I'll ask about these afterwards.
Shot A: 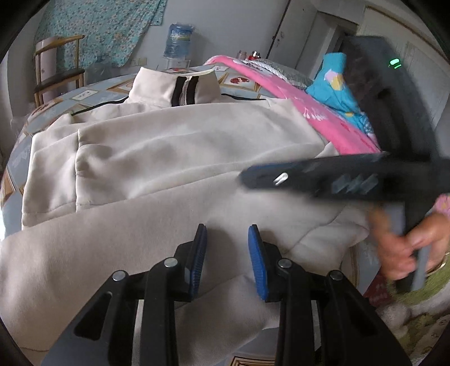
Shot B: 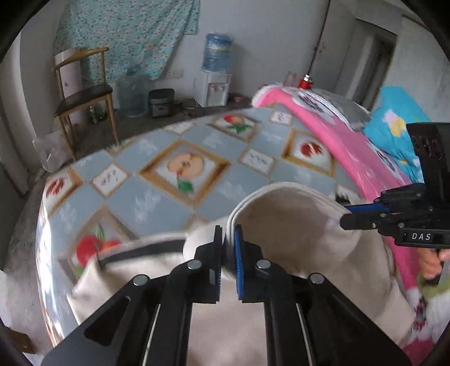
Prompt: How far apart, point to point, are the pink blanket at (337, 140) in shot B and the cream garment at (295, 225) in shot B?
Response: A straight line from the pink blanket at (337, 140) in shot B to the cream garment at (295, 225) in shot B would be 383 millimeters long.

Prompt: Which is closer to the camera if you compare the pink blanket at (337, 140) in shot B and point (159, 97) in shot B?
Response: Between the pink blanket at (337, 140) in shot B and point (159, 97) in shot B, the one closer to the camera is the pink blanket at (337, 140) in shot B.

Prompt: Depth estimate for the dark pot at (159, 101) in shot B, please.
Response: The picture puts the dark pot at (159, 101) in shot B at a depth of 1169 millimeters.

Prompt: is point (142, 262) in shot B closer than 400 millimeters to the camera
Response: yes

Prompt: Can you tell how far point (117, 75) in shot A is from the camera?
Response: Seen from the camera, point (117, 75) in shot A lies at a depth of 1174 millimeters.

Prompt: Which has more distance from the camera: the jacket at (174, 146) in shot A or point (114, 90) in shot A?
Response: Of point (114, 90) in shot A and the jacket at (174, 146) in shot A, the one sitting further away is point (114, 90) in shot A.

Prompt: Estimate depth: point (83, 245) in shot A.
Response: Point (83, 245) in shot A has a depth from the camera of 82 millimeters.

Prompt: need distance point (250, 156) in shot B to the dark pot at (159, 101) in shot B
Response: Measured in 3D, the distance from point (250, 156) in shot B to the dark pot at (159, 101) in shot B is 1173 millimeters.

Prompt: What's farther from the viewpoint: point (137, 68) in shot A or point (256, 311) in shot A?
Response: Of the pair point (137, 68) in shot A and point (256, 311) in shot A, the one farther out is point (137, 68) in shot A.

